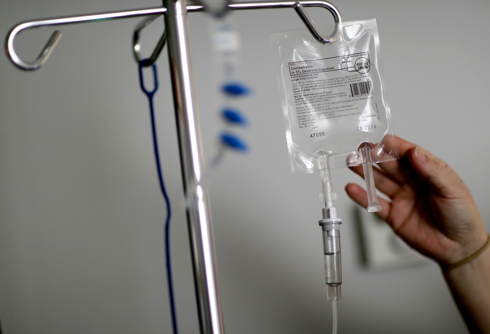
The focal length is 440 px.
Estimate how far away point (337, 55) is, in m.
0.430
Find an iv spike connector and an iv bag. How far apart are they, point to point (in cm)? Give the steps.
Iv spike connector: at (331, 234), depth ≈ 41.4 cm
Iv bag: at (332, 96), depth ≈ 43.3 cm
Offset across the image ≈ 13.1 cm
Depth offset = 43.3 − 41.4 = 1.9 cm
Total distance = √(offset across the image² + depth offset²) = √(13.1² + 1.9²) = 13.2 cm
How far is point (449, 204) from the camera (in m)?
0.530
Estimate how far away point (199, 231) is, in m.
0.327
